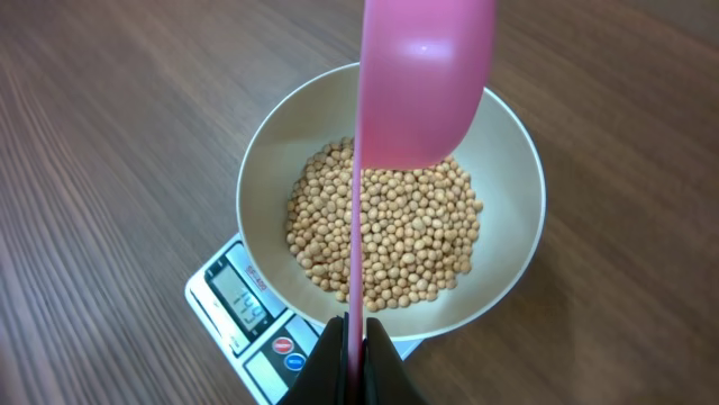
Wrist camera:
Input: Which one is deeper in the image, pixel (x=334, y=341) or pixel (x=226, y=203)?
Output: Probably pixel (x=226, y=203).
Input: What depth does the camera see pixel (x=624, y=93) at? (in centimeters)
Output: I'd estimate 32.1 centimetres.
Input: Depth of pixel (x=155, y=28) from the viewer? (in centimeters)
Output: 41.5 centimetres from the camera.
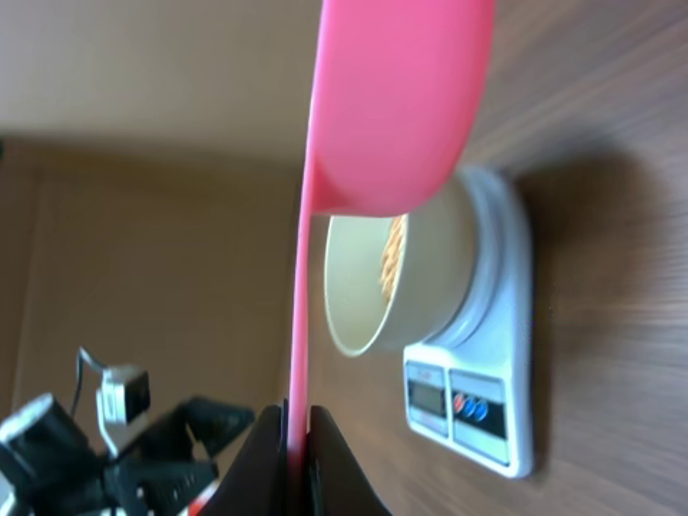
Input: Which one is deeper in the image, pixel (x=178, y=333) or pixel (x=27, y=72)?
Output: Probably pixel (x=178, y=333).
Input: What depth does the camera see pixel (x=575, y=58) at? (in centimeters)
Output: I'd estimate 31.3 centimetres.
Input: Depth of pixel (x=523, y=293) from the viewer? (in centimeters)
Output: 31.5 centimetres from the camera.
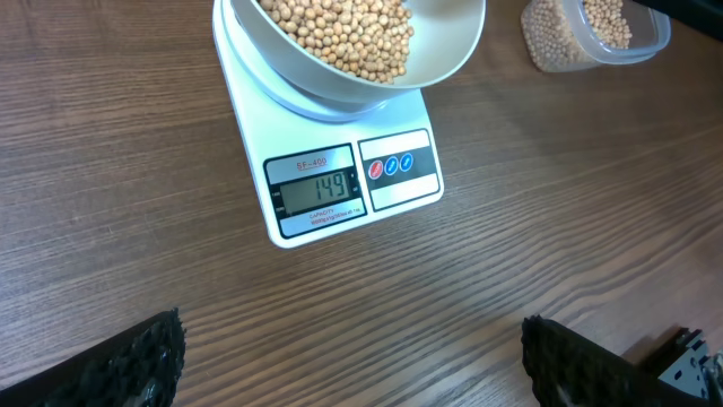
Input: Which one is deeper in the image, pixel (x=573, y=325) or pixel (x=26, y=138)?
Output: Probably pixel (x=573, y=325).
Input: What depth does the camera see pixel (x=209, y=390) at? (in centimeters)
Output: I'd estimate 22.9 centimetres.
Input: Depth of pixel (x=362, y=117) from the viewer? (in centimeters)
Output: 27.5 centimetres from the camera.
